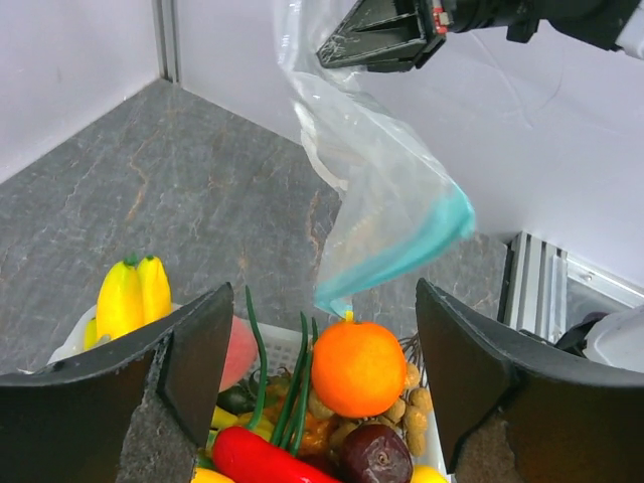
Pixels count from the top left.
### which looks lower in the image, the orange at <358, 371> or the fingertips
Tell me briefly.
In the image, the orange at <358, 371> appears lower than the fingertips.

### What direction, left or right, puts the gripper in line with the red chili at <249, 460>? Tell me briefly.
Left, I think.

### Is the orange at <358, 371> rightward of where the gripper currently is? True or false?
true

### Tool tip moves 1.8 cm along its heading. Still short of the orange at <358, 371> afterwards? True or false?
true

